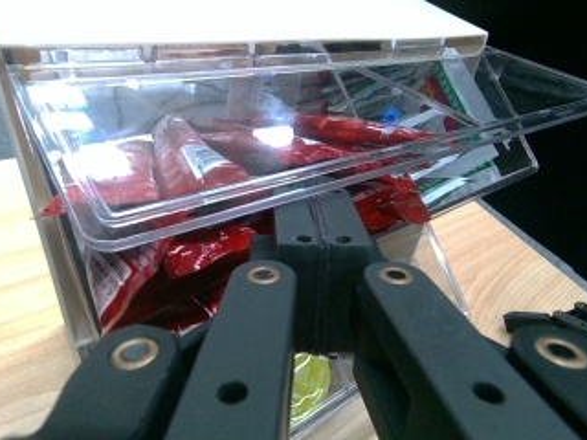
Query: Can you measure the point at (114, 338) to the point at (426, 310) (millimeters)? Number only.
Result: 51
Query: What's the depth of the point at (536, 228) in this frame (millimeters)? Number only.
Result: 1465
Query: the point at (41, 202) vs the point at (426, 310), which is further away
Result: point at (41, 202)
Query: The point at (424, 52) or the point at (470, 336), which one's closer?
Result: point at (470, 336)
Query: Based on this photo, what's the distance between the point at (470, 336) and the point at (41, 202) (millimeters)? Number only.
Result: 132
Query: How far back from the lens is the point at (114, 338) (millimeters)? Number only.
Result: 61
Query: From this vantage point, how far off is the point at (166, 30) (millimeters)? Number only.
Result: 145
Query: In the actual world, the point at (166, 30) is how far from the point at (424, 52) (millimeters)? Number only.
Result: 153
